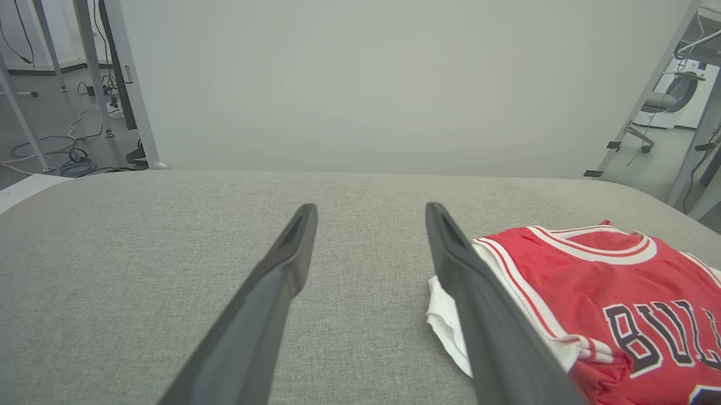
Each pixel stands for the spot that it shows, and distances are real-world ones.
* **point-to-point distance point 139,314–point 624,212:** 65 centimetres
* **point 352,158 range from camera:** 68 centimetres
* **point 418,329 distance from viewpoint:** 21 centimetres
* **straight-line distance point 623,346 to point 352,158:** 57 centimetres
